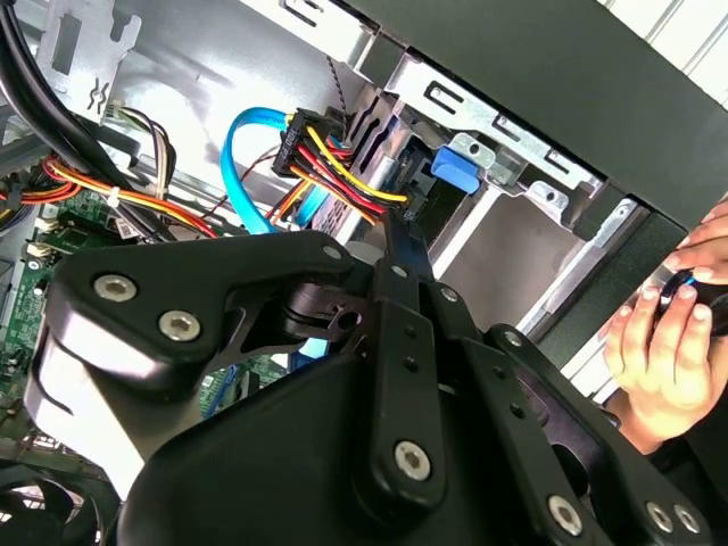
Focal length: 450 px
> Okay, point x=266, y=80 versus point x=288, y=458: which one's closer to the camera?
Point x=288, y=458 is closer.
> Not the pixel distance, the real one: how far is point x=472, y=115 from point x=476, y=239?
Best guess: 15.2 centimeters.
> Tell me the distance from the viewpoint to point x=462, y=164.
Depth: 15.2 centimeters.
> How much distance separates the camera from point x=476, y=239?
Close to 28.0 centimeters.
